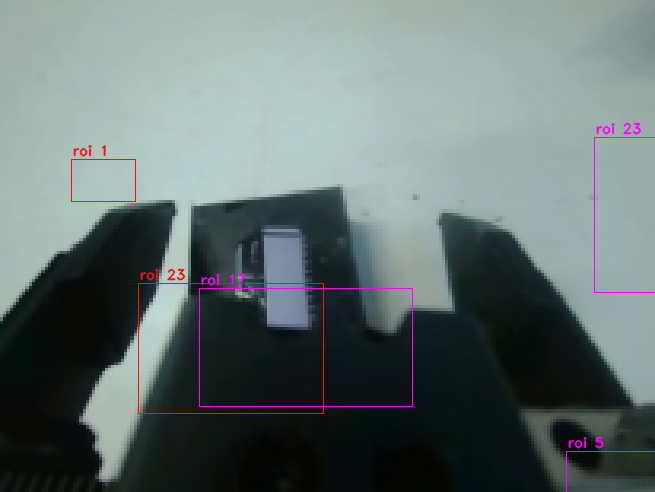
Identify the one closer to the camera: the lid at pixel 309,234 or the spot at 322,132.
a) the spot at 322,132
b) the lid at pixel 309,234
b
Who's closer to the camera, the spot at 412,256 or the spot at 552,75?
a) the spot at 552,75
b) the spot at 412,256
b
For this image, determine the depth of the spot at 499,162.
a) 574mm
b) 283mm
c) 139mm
c
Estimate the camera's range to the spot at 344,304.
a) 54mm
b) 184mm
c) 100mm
c
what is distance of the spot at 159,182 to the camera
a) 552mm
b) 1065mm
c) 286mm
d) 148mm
d
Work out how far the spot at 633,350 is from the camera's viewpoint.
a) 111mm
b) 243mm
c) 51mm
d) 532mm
a
